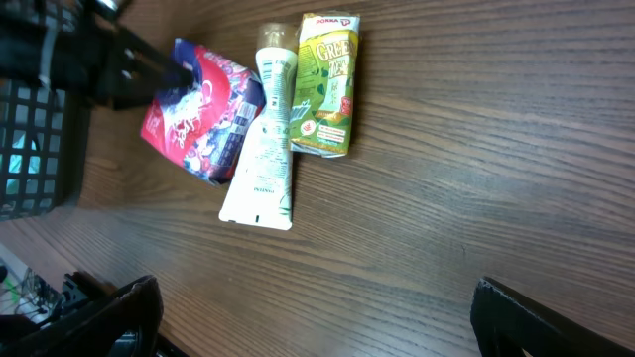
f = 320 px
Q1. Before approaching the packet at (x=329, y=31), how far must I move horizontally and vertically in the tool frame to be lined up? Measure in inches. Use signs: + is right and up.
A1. +0.5, +2.8

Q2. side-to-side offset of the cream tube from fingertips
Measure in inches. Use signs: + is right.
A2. -2.5

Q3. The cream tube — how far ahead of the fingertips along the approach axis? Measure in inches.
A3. 8.8

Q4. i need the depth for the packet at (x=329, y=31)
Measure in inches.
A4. 11.4

